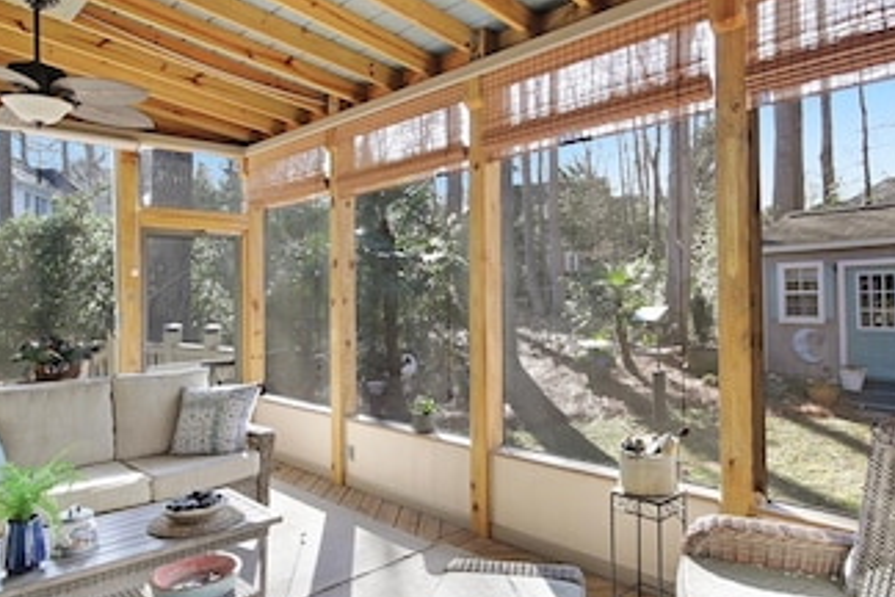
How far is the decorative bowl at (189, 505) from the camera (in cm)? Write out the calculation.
Opposite edges: (163, 514), (223, 501)
Actual span ≈ 25.5 cm
Span in the image = √((223 - 163)² + (514 - 501)²) = 61 px
Focal length ≈ 680 px
Distance = focal length · actual span / span in the image = 680 · 25.5 / 61 = 284.3 cm
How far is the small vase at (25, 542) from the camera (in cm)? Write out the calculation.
Opposite edges: (25, 518), (25, 574)
Actual span ≈ 19.3 cm
Span in the image = 574 - 518 = 56 px
Distance = focal length · actual span / span in the image = 680 · 19.3 / 56 = 234.4 cm
